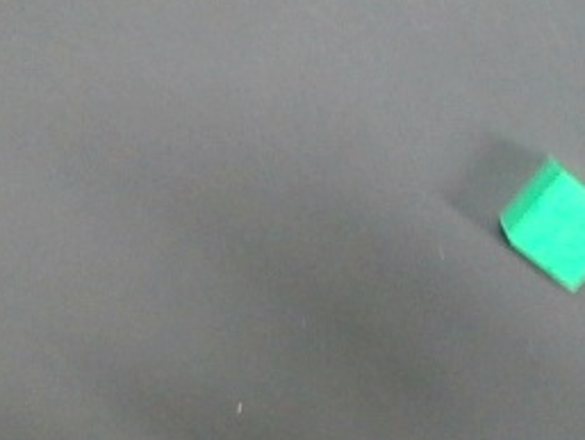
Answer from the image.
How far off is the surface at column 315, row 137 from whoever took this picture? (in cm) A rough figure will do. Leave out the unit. 42
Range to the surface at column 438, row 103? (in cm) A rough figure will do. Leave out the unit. 41
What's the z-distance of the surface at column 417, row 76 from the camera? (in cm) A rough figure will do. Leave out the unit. 41
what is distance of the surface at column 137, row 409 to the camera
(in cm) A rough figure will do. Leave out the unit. 45
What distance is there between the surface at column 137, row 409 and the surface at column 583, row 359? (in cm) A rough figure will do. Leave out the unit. 23
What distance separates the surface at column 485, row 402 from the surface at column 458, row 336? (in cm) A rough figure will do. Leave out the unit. 4
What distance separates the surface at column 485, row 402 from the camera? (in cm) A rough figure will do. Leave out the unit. 44
